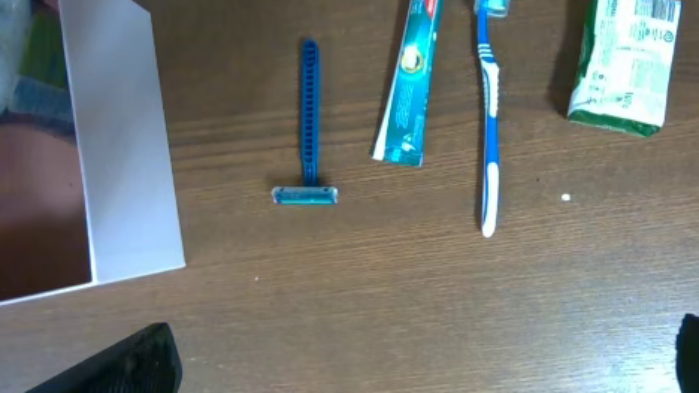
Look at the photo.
### If the green packet at (617, 100) were knocked straight sideways toward the closer of the photo's left and right edges, which edge would it head for, right or left?
right

### Ignoring the half of the frame that the green packet at (617, 100) is in, which half remains to look at, left or right?
left

